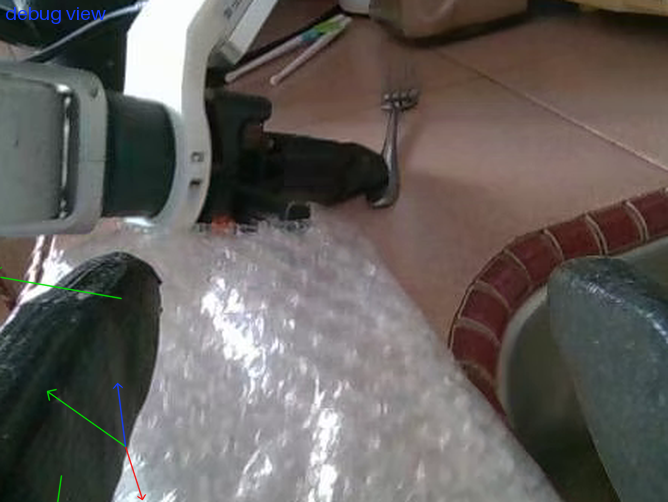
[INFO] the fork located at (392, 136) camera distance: 364 millimetres
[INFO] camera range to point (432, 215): 290 millimetres
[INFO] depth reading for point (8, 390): 62 millimetres
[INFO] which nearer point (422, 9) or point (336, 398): point (336, 398)
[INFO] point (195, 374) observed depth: 180 millimetres
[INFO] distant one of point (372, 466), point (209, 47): point (209, 47)
